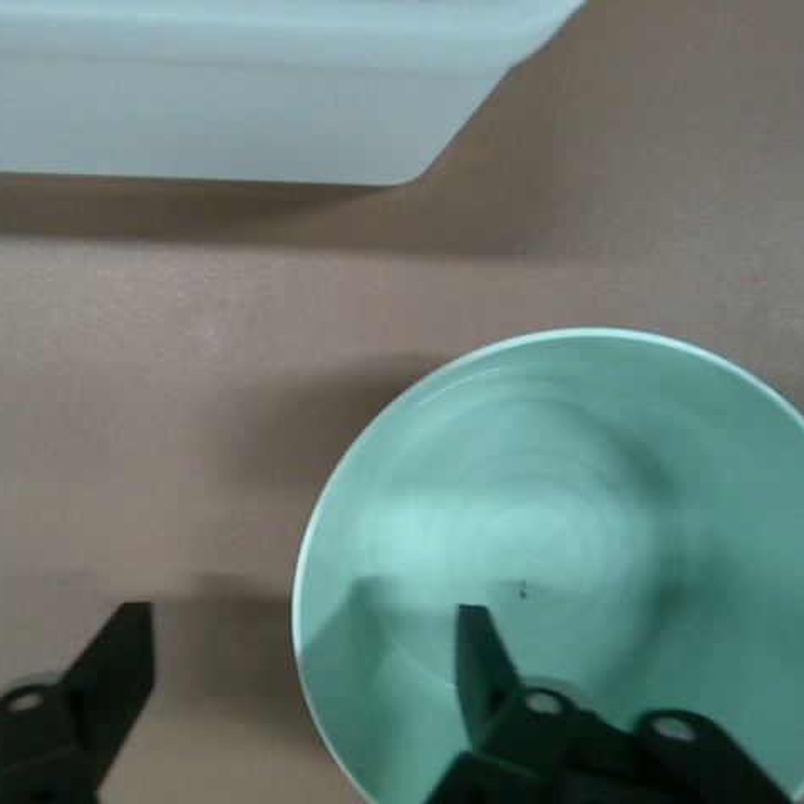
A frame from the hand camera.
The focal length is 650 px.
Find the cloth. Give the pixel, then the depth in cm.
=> can't see any cloth
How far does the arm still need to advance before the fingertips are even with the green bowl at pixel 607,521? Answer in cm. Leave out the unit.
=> 1.6
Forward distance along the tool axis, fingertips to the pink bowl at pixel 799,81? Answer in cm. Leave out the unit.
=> no pink bowl in view
